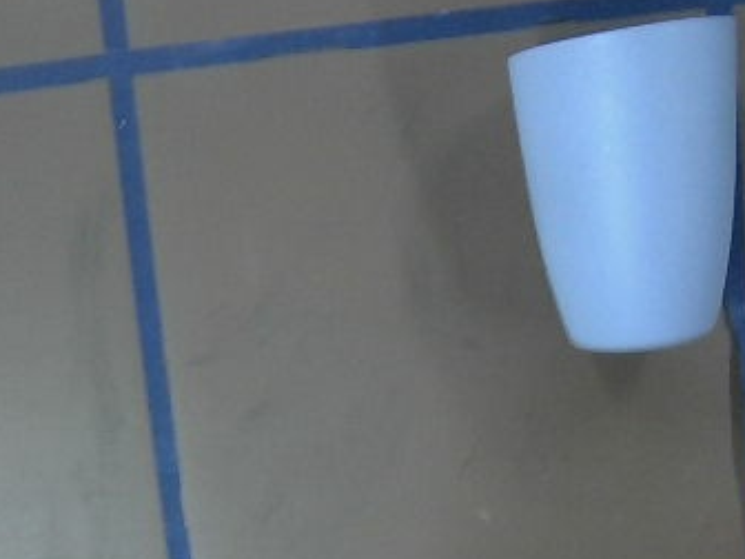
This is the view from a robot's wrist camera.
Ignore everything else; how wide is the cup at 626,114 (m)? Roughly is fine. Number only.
0.07
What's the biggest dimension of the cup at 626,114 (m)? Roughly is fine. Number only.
0.11
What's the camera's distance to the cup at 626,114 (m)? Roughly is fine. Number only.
0.34
